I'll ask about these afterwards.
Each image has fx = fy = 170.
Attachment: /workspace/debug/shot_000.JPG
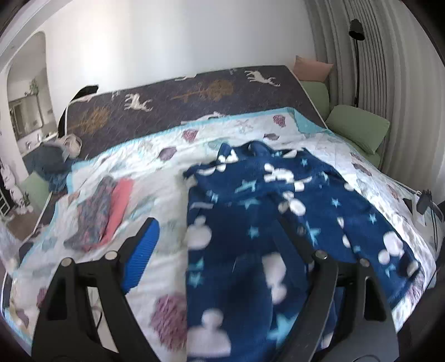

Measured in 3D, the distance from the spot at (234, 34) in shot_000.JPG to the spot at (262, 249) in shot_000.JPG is 1491 millimeters.
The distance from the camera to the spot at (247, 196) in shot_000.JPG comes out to 365 millimeters.
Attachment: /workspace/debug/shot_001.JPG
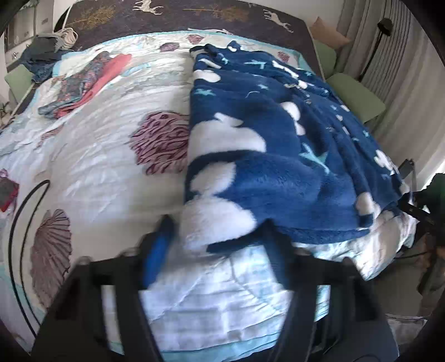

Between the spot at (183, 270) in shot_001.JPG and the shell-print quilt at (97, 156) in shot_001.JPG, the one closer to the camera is the spot at (183, 270) in shot_001.JPG.
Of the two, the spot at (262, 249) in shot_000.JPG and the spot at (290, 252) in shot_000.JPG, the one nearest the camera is the spot at (290, 252) in shot_000.JPG.
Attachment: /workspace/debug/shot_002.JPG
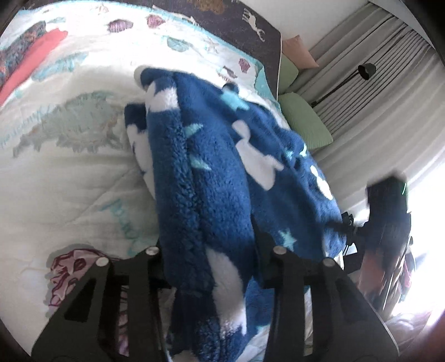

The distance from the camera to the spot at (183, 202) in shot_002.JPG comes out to 90 millimeters.
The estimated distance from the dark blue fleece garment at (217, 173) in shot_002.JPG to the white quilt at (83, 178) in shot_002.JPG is 104 millimeters.
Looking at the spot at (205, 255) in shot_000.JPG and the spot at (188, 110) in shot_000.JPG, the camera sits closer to the spot at (205, 255) in shot_000.JPG.
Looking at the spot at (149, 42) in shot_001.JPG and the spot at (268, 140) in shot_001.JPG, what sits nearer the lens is the spot at (268, 140) in shot_001.JPG.
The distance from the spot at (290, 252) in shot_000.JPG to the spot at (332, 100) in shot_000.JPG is 1700 millimeters.
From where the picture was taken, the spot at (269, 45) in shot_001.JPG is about 798 millimeters away.
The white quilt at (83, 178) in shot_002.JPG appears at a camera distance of 104 millimeters.
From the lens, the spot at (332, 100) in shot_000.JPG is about 1198 millimeters away.
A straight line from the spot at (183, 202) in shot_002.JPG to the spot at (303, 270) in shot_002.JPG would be 70 millimeters long.
